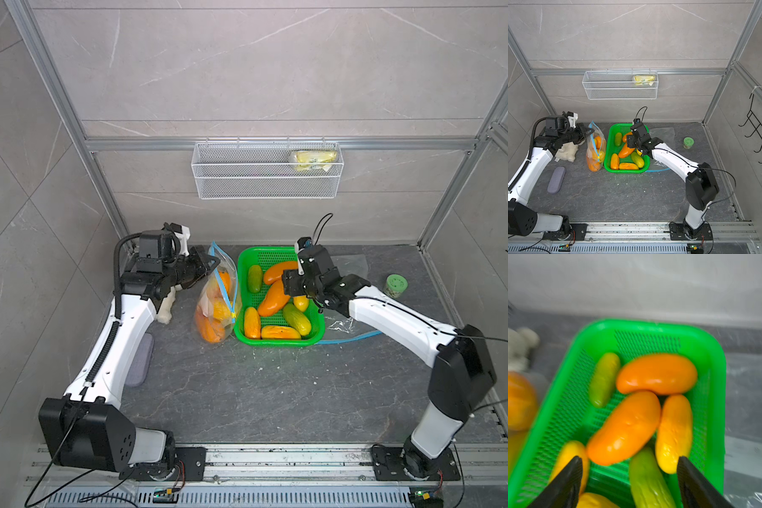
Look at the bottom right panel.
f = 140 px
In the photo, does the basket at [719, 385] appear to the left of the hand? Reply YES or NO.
NO
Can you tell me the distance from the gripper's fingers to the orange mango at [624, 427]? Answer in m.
about 0.128 meters
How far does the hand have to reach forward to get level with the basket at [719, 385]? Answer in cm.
about 10.9 centimeters
